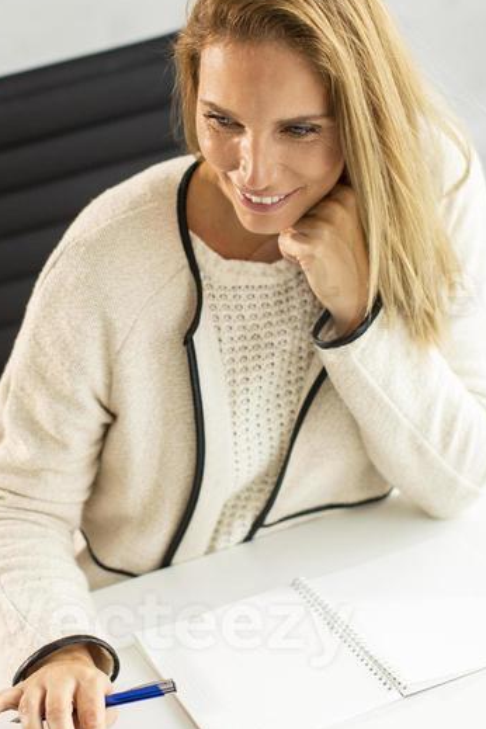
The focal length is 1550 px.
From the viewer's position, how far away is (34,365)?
1.53 meters

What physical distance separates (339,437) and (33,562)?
0.35 m

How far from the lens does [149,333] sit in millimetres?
1540

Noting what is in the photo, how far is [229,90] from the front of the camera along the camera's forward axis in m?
1.42

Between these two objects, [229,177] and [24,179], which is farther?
[24,179]

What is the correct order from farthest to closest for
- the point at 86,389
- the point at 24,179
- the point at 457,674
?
the point at 24,179, the point at 86,389, the point at 457,674

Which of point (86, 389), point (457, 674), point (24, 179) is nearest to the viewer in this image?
point (457, 674)

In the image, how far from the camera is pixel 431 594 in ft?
4.69

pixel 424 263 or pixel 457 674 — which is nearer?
pixel 457 674

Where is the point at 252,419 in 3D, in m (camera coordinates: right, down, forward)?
(0.01, 0.06, 1.60)

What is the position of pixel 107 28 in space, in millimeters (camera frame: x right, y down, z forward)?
(-282, -700, 3195)

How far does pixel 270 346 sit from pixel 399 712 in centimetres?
44

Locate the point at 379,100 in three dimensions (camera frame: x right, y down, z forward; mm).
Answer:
(129, -250, 1462)

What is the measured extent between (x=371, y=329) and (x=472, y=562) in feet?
0.80

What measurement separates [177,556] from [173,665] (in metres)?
0.27

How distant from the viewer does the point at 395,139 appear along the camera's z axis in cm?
149

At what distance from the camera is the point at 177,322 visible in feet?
5.09

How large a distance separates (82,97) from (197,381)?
56 cm

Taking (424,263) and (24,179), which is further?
(24,179)

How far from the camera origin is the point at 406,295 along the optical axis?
1558 mm

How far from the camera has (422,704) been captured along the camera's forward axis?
1285 millimetres

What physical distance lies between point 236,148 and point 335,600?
0.43 m

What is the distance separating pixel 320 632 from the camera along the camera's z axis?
1.39m
